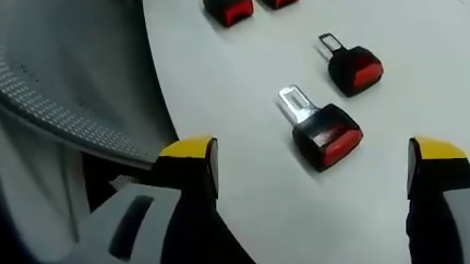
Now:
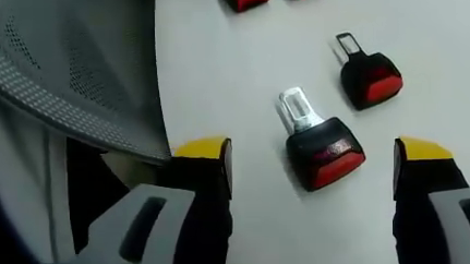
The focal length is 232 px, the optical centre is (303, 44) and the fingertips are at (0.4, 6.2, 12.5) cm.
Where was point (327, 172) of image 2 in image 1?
[333, 151]
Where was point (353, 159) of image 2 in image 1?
[354, 136]
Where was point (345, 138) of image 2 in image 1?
[343, 119]
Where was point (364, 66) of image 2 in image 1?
[347, 59]
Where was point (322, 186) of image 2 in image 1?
[330, 164]
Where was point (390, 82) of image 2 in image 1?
[372, 69]
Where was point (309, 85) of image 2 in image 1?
[301, 82]
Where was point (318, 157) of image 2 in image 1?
[323, 139]
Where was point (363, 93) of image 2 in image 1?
[350, 82]
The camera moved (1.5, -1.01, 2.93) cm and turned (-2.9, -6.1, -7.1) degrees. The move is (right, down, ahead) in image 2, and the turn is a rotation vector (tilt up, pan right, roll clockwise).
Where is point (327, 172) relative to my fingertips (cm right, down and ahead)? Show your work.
In image 1: (333, 151)
Lens distortion: too large to triangulate
Estimated depth ≈ 14.8 cm
Right of the camera ≈ 1.8 cm
Down from the camera ≈ 9.3 cm
From the fingertips = (right, down, depth) - fingertips = (1.8, 9.3, 14.8) - (0.4, 6.2, 12.5) = (1.4, 3.1, 2.3) cm
Between the fingers? no
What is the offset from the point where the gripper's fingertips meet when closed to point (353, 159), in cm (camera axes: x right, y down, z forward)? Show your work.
In image 1: (354, 136)
Lens distortion: too large to triangulate
Estimated depth ≈ 15.6 cm
Right of the camera ≈ 3.8 cm
Down from the camera ≈ 8.7 cm
From the fingertips = (right, down, depth) - fingertips = (3.8, 8.7, 15.6) - (0.4, 6.2, 12.5) = (3.4, 2.5, 3.1) cm
Between the fingers? no
